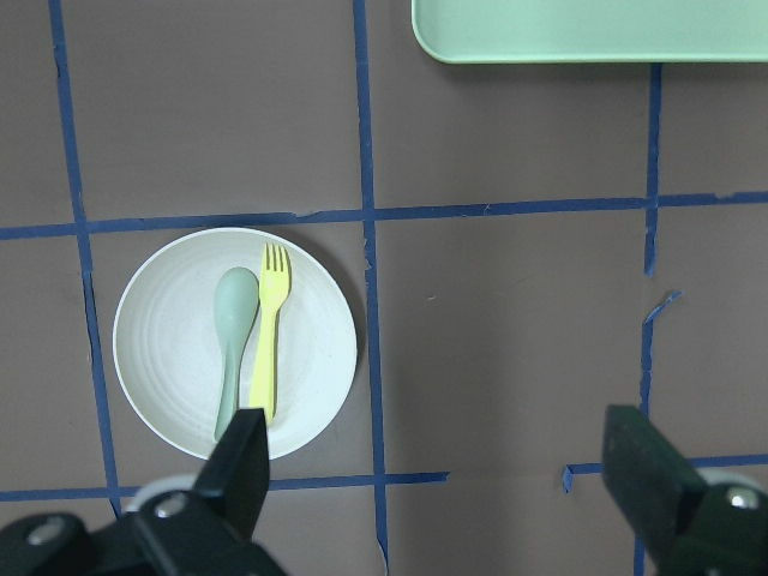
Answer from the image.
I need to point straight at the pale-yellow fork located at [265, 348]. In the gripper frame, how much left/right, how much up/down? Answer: In the gripper's frame, pointing the fingers straight at the pale-yellow fork located at [265, 348] calls for a shift of 12.6 cm to the left and 7.7 cm down.
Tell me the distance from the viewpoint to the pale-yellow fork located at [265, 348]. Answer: The camera is 47.0 cm from the pale-yellow fork located at [265, 348].
